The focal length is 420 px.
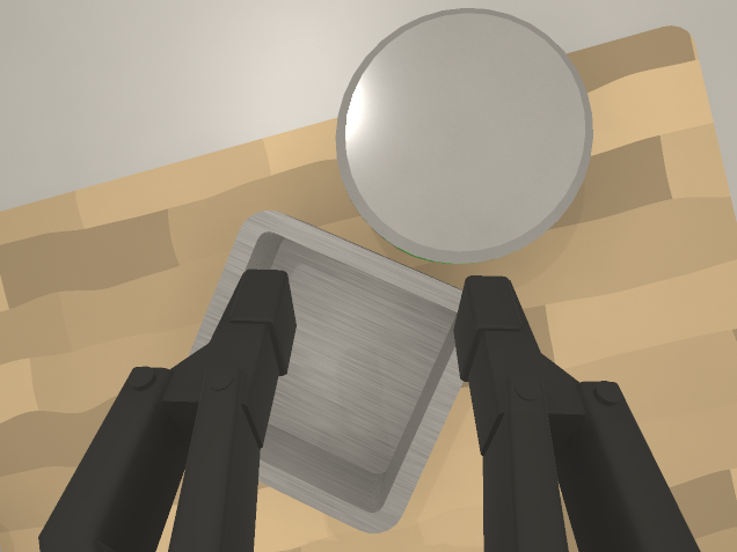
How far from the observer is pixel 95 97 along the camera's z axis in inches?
7.37

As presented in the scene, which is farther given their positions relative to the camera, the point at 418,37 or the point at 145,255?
the point at 145,255

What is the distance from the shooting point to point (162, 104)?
0.604 feet

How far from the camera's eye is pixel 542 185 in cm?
13.5

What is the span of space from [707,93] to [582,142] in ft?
0.245

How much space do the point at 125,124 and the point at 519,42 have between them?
0.538 feet

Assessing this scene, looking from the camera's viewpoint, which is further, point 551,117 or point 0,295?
point 0,295

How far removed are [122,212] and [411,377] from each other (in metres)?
0.146

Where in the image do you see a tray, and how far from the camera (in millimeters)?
(349, 369), 176 millimeters

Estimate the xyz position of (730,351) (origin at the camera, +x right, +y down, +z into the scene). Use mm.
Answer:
(141, 29, 163)

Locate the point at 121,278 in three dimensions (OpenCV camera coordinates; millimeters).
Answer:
(-110, 1, 188)

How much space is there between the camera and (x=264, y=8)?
0.585 feet

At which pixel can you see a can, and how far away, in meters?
[464,135], 0.137 meters

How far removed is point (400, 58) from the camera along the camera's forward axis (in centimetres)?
13.8

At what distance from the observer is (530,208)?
13.5cm

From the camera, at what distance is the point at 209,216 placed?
18.3 centimetres

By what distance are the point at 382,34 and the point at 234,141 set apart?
77mm

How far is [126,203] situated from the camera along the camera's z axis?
18.7 cm
